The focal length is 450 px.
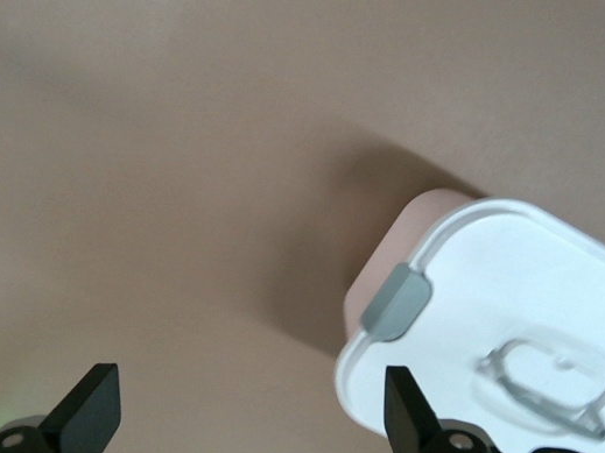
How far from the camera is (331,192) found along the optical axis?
49.0 cm

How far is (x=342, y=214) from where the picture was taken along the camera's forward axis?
0.50m

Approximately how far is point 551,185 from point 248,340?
38.5 centimetres

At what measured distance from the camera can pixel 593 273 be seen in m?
0.36

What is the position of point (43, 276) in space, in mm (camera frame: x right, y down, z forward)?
(-299, 58, 505)

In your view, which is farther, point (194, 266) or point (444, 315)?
point (194, 266)

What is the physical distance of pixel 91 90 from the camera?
17.35 inches

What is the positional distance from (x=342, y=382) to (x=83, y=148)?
34.7 centimetres

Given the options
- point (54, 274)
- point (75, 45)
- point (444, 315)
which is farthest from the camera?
point (54, 274)

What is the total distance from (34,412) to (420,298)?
0.52 m

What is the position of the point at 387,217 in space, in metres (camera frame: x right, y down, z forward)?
(0.093, -0.010, 0.503)

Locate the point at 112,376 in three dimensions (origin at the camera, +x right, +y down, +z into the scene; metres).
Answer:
(-0.062, 0.049, 0.144)

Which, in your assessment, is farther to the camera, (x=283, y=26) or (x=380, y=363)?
(x=283, y=26)

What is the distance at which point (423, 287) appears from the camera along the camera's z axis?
35.6cm

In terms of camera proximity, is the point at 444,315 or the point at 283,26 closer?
the point at 444,315

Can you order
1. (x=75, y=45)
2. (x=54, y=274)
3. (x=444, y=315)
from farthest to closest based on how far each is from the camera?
(x=54, y=274), (x=75, y=45), (x=444, y=315)

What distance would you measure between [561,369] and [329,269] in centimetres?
23.9

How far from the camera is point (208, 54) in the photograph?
436 mm

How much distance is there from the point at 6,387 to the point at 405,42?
2.040 ft

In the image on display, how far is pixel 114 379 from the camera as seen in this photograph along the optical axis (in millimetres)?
145

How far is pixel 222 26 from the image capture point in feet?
1.41

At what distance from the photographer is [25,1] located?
0.41 metres

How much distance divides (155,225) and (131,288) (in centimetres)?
8.5
